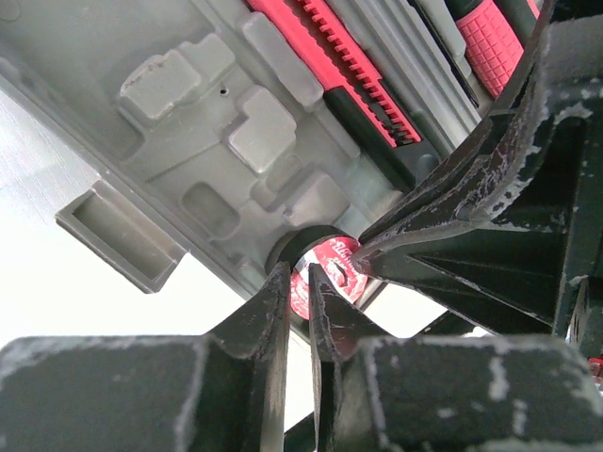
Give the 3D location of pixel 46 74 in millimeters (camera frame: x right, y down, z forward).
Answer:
(-93, -55, 131)

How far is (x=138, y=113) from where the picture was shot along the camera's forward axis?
13.6cm

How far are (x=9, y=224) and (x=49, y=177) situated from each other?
0.075ft

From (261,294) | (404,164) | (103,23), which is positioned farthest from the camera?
(404,164)

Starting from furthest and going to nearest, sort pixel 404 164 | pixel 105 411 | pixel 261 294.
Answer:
pixel 404 164 > pixel 261 294 > pixel 105 411

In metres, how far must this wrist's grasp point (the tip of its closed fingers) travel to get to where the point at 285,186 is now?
0.043

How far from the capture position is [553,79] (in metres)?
0.056

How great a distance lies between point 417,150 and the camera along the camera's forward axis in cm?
17.6

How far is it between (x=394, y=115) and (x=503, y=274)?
0.091 meters

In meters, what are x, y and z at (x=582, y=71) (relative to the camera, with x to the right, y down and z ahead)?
(0.042, -0.023, 0.054)

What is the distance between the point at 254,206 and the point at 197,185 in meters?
0.027

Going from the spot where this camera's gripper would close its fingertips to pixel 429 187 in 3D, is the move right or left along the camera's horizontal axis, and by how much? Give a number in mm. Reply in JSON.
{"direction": "right", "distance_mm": 46}

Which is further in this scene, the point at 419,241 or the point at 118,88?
the point at 118,88

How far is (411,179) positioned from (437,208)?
70 mm

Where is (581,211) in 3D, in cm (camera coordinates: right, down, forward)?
(5.2, -0.3, 6.8)

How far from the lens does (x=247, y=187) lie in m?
0.162

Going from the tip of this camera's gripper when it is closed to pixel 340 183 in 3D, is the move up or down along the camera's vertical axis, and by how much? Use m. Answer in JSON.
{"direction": "up", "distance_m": 0.040}

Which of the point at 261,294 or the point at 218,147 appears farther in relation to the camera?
the point at 218,147

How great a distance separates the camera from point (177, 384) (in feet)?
0.106

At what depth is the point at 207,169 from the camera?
154 millimetres

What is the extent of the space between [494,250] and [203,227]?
0.368ft

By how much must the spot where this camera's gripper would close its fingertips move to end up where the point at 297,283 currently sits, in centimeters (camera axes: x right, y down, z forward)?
(-0.1, 0.6, 1.1)

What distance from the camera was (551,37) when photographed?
2.41 inches

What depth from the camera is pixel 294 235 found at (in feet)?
0.544

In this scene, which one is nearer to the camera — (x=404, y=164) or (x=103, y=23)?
(x=103, y=23)

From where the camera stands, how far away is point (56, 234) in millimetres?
143

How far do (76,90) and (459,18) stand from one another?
0.174 m
